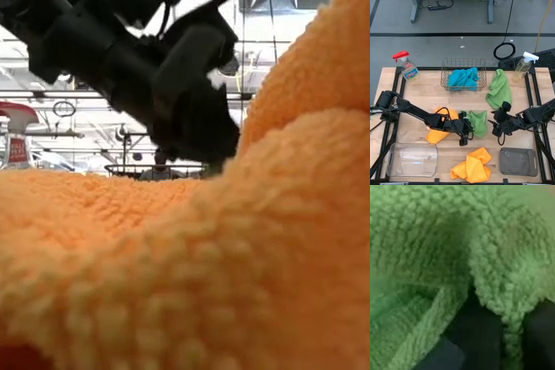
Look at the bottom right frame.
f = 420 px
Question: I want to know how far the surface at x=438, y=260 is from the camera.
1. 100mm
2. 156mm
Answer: 1

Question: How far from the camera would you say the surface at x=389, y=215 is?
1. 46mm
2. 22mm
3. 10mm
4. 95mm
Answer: 4

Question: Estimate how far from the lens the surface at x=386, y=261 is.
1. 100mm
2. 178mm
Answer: 1

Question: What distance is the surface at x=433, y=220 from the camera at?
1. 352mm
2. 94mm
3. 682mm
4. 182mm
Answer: 2

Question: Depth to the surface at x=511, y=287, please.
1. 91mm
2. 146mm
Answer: 1

